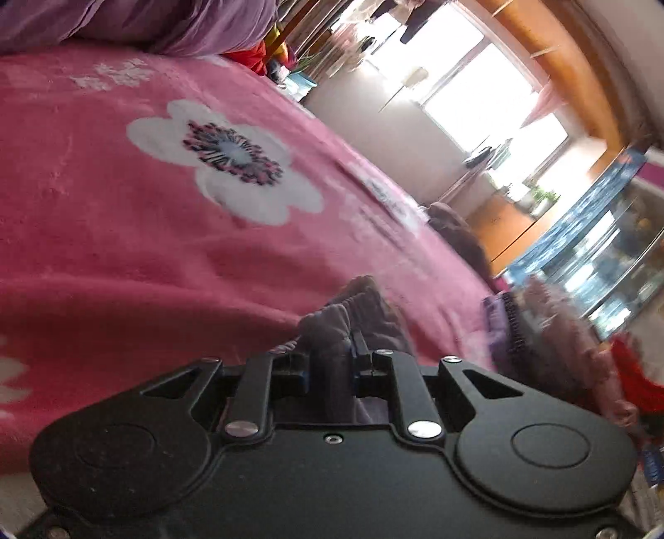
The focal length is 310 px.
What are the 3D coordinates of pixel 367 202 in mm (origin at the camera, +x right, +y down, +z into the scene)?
(53, -107, 486)

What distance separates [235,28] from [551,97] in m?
3.433

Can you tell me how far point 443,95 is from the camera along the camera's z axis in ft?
8.643

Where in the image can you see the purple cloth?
(328, 332)

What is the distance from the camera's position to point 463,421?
0.069 metres

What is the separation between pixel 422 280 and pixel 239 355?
32.8cm

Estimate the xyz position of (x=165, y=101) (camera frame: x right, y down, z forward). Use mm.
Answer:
(-188, -187, 270)

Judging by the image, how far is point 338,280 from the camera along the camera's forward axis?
0.835 ft

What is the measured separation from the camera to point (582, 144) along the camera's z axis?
236.6 cm

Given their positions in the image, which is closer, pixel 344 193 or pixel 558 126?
pixel 344 193

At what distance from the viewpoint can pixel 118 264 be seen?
12.1cm

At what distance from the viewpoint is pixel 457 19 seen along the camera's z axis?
2186 mm

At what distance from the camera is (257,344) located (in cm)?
15.4

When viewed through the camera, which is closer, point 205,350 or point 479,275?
point 205,350

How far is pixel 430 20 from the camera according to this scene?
7.340 ft

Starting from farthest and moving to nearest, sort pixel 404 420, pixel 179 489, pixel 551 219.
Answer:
pixel 551 219
pixel 404 420
pixel 179 489

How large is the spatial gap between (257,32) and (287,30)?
1.891 feet

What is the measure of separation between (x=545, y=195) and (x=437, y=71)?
159.7 cm
